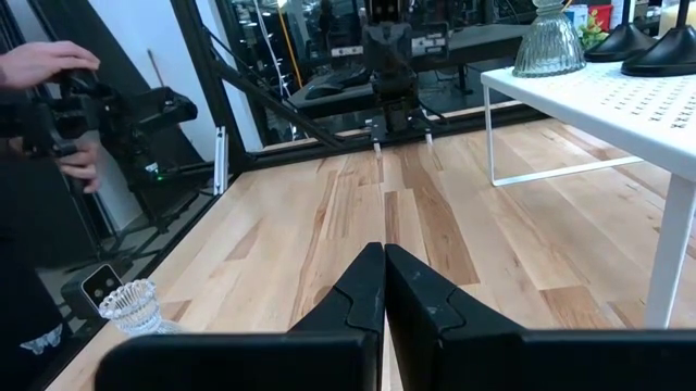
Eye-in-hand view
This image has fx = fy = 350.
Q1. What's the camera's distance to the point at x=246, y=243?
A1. Around 49.6 cm.

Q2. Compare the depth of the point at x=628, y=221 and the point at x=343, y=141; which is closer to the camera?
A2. The nearer one is the point at x=628, y=221.

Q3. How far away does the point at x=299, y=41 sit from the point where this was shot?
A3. It's roughly 282.0 cm from the lens.

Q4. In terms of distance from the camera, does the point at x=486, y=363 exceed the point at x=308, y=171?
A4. no

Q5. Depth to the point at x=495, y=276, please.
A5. Its depth is about 33.9 cm.

